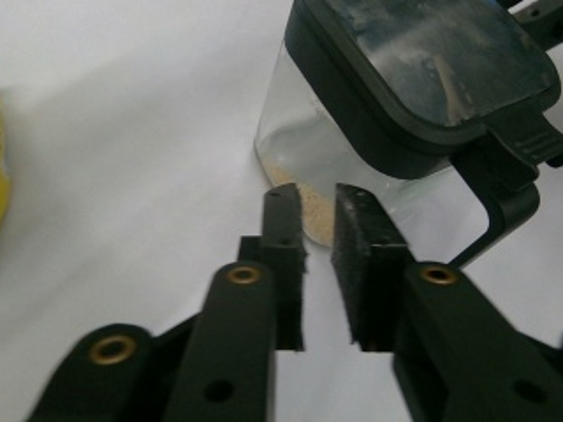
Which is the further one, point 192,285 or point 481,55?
point 192,285

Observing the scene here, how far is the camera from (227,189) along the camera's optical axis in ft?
0.582

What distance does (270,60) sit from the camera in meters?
0.219

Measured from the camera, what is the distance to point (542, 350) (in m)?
0.062

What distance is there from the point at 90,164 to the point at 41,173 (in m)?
0.020

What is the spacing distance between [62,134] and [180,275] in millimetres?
85

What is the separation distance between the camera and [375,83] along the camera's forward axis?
10.5cm

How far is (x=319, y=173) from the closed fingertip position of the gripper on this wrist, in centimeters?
4.4

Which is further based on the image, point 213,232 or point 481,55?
point 213,232

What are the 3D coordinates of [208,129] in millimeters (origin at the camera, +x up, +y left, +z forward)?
(41, 36, 189)

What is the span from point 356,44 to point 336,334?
11.1 cm

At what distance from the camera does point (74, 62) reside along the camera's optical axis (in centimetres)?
18.9

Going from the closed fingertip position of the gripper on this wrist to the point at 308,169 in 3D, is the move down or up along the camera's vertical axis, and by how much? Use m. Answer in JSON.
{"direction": "up", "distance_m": 0.019}

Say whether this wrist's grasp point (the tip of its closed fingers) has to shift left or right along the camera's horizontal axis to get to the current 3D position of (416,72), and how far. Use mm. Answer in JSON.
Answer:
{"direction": "right", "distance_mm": 29}

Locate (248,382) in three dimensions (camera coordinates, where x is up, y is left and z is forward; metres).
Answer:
(-0.023, 0.004, 0.051)

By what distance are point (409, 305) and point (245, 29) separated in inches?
8.06

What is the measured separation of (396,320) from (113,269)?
114 mm

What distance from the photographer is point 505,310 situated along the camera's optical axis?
18.5 cm

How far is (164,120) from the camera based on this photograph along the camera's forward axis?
0.186m

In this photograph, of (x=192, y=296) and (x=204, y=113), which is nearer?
(x=192, y=296)

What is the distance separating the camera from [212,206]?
17.2 centimetres

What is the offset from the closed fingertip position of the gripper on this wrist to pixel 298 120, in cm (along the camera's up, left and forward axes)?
(3.7, 0.2, 3.6)

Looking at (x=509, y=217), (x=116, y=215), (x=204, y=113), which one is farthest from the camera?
(x=204, y=113)

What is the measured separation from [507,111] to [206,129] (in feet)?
0.426

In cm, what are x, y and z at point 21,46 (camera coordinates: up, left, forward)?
(8.1, 12.8, 18.6)

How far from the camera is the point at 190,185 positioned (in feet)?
0.570

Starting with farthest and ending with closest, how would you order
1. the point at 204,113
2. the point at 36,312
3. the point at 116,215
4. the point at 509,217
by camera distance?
the point at 204,113 > the point at 116,215 > the point at 36,312 > the point at 509,217
